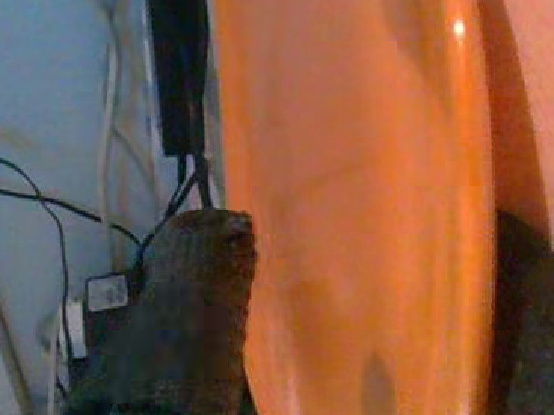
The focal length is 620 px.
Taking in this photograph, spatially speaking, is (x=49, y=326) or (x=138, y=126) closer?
(x=138, y=126)

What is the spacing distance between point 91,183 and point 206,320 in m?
0.490

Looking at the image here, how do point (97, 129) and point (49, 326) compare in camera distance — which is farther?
point (49, 326)

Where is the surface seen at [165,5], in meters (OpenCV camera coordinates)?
(-0.075, -0.136, 0.414)

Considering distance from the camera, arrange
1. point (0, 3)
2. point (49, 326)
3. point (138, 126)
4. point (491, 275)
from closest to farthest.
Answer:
point (491, 275) → point (0, 3) → point (138, 126) → point (49, 326)

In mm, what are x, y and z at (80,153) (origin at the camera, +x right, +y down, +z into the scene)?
(-164, -44, 516)

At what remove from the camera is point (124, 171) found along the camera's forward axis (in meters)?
0.532

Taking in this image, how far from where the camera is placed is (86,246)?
575 mm

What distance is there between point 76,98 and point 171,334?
17.85 inches

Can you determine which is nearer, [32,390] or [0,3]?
[0,3]

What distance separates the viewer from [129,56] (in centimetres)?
47.3

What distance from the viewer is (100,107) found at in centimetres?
49.5

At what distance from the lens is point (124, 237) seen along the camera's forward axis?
1.877 ft

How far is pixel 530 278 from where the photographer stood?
0.078 m

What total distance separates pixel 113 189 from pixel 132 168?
0.090ft

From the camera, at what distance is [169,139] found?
46.0 cm

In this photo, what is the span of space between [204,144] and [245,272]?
0.368 m

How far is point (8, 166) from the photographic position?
506 mm

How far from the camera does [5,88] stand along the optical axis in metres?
0.467

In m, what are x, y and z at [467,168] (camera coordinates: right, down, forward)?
(0.023, -0.005, 0.073)

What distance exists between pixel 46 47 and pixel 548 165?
0.442 m

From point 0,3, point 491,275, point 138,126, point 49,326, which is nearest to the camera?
point 491,275
